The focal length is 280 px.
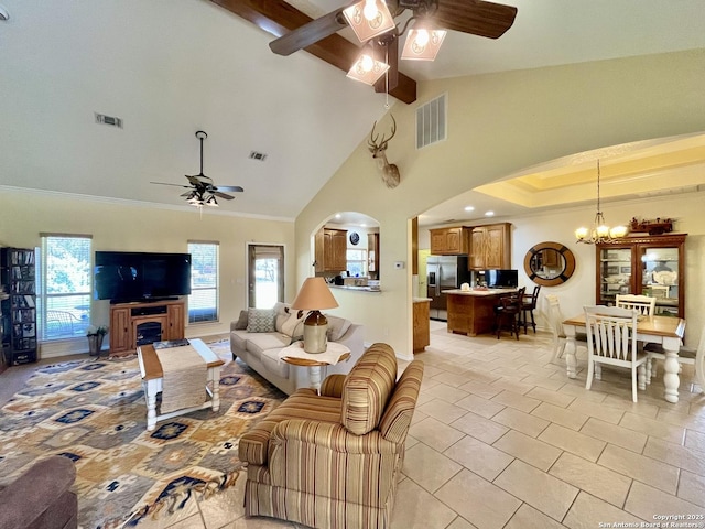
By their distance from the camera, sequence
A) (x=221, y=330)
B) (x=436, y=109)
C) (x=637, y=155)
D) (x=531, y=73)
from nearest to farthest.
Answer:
(x=531, y=73) < (x=436, y=109) < (x=637, y=155) < (x=221, y=330)

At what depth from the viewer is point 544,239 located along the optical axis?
20.8ft

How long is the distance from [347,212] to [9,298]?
17.2 feet

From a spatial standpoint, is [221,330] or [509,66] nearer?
[509,66]

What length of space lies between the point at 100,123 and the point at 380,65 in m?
3.80

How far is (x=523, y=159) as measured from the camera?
3.07 meters

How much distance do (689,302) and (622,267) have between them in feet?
3.23

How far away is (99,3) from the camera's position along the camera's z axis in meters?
2.51

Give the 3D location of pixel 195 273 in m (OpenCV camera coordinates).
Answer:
(-3.23, 0.19, 5.86)

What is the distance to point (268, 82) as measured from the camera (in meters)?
3.63

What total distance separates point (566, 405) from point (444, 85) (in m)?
4.09

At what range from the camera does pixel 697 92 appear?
2.12 metres

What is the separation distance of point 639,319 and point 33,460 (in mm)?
6374

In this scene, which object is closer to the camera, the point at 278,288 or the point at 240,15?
the point at 240,15

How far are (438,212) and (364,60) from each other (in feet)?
15.1

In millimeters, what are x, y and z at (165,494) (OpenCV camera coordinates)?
(-1217, 1497, 1856)

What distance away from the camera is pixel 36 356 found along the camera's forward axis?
172 inches

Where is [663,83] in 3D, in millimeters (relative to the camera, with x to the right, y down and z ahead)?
(2458, -1431, 2250)

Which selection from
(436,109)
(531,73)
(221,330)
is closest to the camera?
(531,73)

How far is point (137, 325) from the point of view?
4797 millimetres

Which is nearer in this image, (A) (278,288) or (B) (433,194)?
(B) (433,194)

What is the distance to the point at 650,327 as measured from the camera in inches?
126

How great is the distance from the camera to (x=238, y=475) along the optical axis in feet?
6.65
